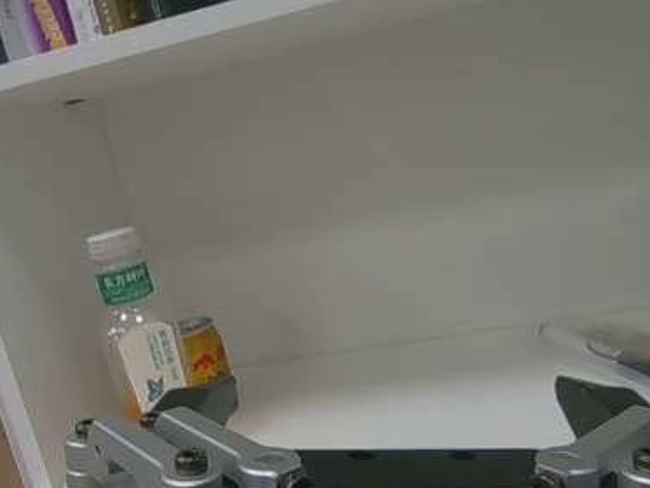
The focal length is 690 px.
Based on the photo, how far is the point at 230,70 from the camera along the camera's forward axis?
2.289 feet

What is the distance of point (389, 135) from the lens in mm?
676

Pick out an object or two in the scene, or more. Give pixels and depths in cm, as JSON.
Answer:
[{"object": "green label", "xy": [124, 283], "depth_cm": 54.8}]

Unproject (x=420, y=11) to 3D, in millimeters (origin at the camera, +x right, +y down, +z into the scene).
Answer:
(82, -199, 581)

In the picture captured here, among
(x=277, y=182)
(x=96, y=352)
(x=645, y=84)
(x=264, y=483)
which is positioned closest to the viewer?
(x=264, y=483)

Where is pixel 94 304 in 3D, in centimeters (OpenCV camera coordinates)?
(-22.1, 5.8, 67.5)

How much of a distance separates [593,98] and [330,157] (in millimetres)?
259

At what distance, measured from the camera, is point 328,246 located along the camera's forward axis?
2.358 feet

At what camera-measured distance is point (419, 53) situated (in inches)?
25.64

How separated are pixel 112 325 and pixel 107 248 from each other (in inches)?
2.39

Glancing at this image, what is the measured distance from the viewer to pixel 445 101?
656mm

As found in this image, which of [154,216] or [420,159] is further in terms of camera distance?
[154,216]

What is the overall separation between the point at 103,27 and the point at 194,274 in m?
0.313

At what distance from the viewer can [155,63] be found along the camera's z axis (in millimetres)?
547

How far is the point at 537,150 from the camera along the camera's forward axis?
0.647 m

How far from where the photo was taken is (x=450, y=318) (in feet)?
2.317

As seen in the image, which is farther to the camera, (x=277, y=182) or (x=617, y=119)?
(x=277, y=182)

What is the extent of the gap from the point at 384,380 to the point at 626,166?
0.999 ft
